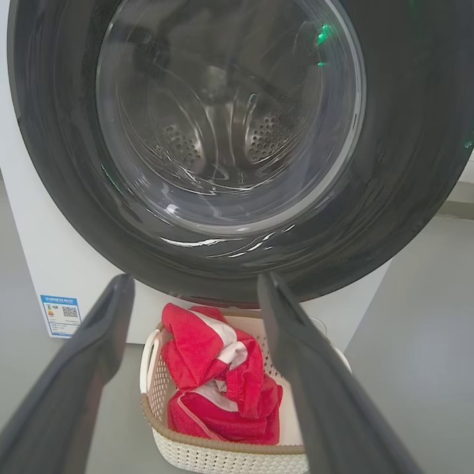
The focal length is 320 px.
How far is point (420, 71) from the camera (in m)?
0.321
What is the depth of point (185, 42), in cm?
39.0
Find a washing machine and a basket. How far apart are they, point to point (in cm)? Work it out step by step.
Washing machine: at (235, 135), depth ≈ 45.4 cm
Basket: at (199, 455), depth ≈ 42.3 cm
Offset in the image plane ≈ 43.7 cm
Depth offset = 45.4 − 42.3 = 3.1 cm
Distance = √(offset in the image plane² + depth offset²) = √(43.7² + 3.1²) = 43.8 cm
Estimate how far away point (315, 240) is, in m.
0.455
